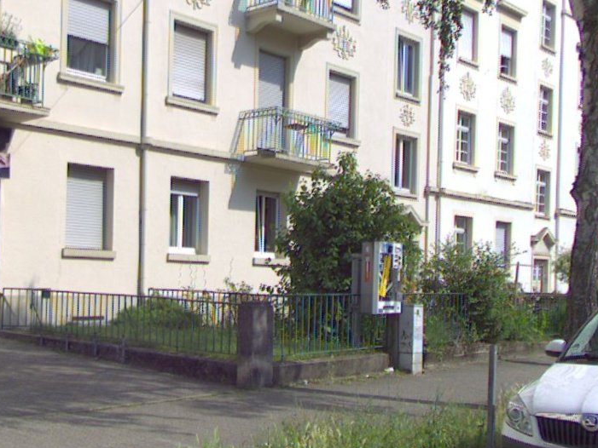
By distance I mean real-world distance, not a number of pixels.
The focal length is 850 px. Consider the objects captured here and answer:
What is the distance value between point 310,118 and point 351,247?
8129 mm

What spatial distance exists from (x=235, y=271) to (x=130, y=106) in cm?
456

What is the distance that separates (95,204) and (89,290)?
1677mm

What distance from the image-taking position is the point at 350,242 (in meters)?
14.5

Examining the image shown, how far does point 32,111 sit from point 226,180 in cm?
611

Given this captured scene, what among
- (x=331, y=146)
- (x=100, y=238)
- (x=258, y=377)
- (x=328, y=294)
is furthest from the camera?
(x=331, y=146)

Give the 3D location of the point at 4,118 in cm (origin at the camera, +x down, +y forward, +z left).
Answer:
(-182, 1442, 515)

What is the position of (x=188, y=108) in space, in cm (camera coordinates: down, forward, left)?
(-241, 1840, 240)

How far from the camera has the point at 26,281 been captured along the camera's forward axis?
14.9 metres

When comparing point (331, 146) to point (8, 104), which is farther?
point (331, 146)

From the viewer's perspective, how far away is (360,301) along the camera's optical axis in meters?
13.1

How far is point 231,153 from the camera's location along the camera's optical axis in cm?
1935

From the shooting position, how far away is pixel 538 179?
108 ft

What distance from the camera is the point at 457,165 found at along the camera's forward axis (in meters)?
27.9

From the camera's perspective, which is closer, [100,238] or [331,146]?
[100,238]

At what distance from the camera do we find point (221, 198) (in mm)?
19154

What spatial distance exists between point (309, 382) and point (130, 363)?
8.62ft

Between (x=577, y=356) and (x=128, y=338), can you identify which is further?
(x=128, y=338)

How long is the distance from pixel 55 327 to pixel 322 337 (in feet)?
15.5

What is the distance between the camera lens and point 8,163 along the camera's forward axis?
1436 centimetres

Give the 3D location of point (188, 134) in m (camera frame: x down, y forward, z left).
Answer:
(-1.87, 18.35, 2.40)

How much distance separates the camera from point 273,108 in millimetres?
19399

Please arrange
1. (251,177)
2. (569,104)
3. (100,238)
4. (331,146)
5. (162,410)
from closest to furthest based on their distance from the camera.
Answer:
(162,410)
(100,238)
(251,177)
(331,146)
(569,104)
